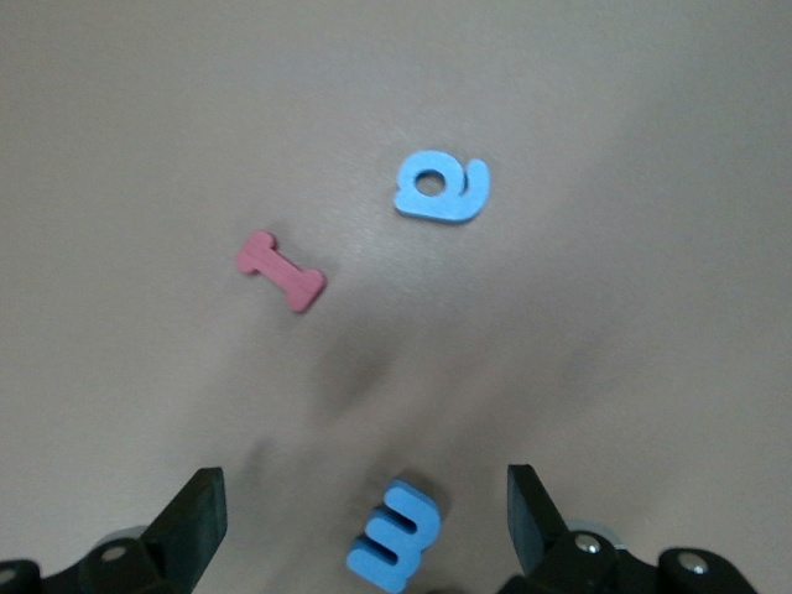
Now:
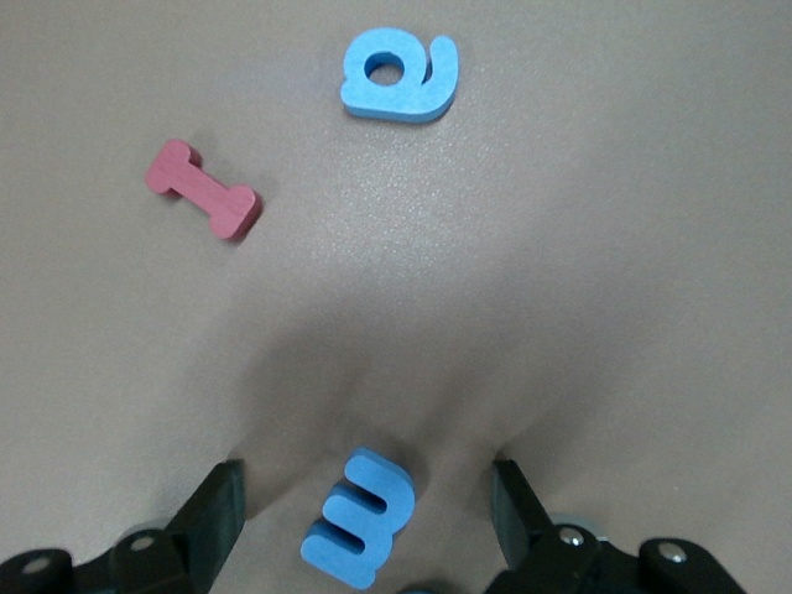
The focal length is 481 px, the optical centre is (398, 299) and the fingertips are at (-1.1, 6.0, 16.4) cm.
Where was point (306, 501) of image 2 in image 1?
[351, 522]
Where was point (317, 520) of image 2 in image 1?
[360, 537]
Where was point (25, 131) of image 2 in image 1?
[138, 217]
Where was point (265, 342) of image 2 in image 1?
[322, 392]
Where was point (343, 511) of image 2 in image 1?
[382, 531]
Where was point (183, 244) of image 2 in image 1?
[260, 311]
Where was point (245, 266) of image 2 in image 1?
[309, 331]
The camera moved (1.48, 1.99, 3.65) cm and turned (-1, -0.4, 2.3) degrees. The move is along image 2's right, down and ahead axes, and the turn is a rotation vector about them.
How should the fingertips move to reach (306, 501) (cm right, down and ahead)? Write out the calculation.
Match in image 1: (351, 522)
Lens distortion: small
Without the rotation = (351, 522) rotated by (1, 0.4, -2.3) degrees = (363, 513)
Shift in x = 363 - 306 = 57 px
Pixels from centre = 363 - 398 = -35 px
Depth = (focal length · move right - pixels from centre · move ahead) / shift = (481 · 1.48 - (-35) · 3.65) / 57 = (711.88 - (-127.75)) / 57 = 839.63 / 57 = 14.7 cm
Right of the camera = (x - centre x) · depth / focal length = (306 - 398) · 14.7 / 481 = -2.8 cm
Down from the camera = (y - centre y) · depth / focal length = (501 - 299) · 14.7 / 481 = 6.2 cm
Offset = (right, down, depth) - fingertips = (-2.8, 6.2, 14.7) - (-1.1, 6.0, 16.4) = (-1.7, 0.2, -1.7) cm
Between the fingers? yes
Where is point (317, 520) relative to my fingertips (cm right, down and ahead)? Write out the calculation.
Match in image 1: (360, 537)
Lens distortion: small
Without the rotation = (360, 537) rotated by (1, 0.4, -2.3) degrees = (373, 528)
Shift in x = 373 - 317 = 56 px
Pixels from centre = 373 - 398 = -25 px
Depth = (focal length · move right - pixels from centre · move ahead) / shift = (481 · 1.48 - (-25) · 3.65) / 56 = (711.88 - (-91.25)) / 56 = 803.13 / 56 = 14.3 cm
Right of the camera = (x - centre x) · depth / focal length = (317 - 398) · 14.3 / 481 = -2.4 cm
Down from the camera = (y - centre y) · depth / focal length = (520 - 299) · 14.3 / 481 = 6.6 cm
Offset = (right, down, depth) - fingertips = (-2.4, 6.6, 14.3) - (-1.1, 6.0, 16.4) = (-1.3, 0.6, -2.1) cm
Between the fingers? yes
